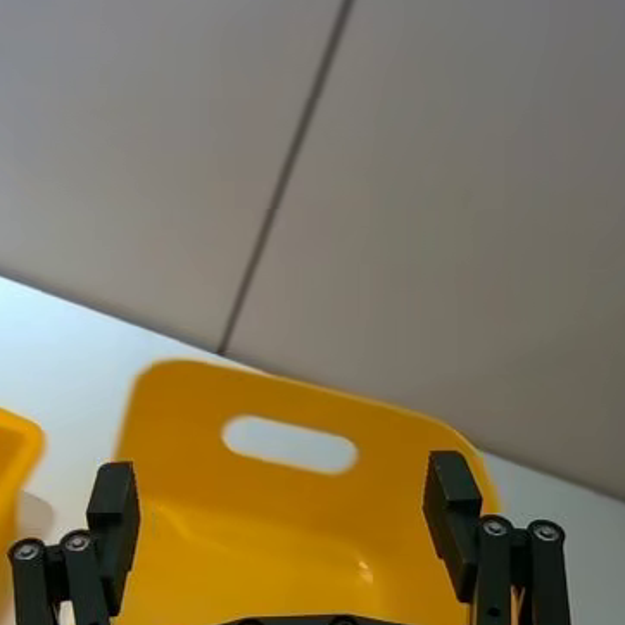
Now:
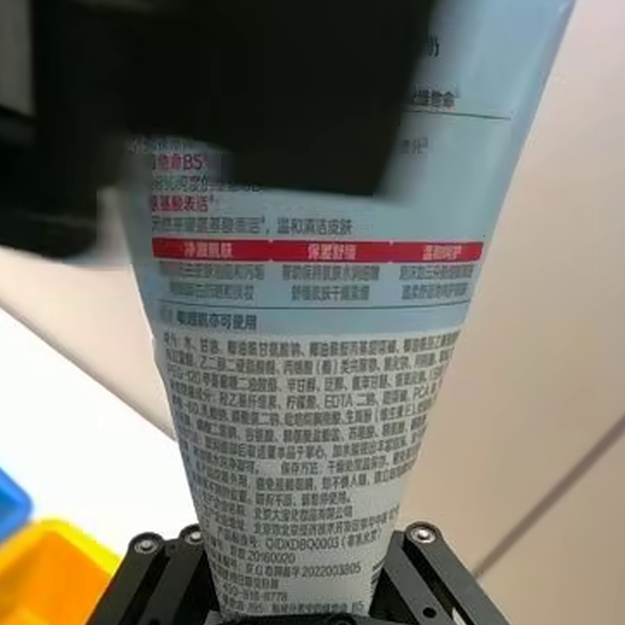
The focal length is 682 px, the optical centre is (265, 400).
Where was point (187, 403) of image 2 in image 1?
moved
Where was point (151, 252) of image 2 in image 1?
moved
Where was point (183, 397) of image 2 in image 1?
moved
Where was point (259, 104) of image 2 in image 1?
moved
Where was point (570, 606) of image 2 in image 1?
[310, 282]
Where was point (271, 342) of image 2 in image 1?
out of view
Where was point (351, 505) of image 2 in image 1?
out of view
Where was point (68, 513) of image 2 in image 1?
out of view
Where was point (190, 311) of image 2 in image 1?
moved
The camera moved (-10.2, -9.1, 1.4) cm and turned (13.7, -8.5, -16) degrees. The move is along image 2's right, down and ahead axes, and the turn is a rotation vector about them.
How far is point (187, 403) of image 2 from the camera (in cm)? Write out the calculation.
In image 1: it moved, so can't triangulate
Depth ≈ 10.4 cm
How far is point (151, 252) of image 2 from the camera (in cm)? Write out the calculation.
In image 1: it moved, so can't triangulate
Depth ≈ 9.0 cm
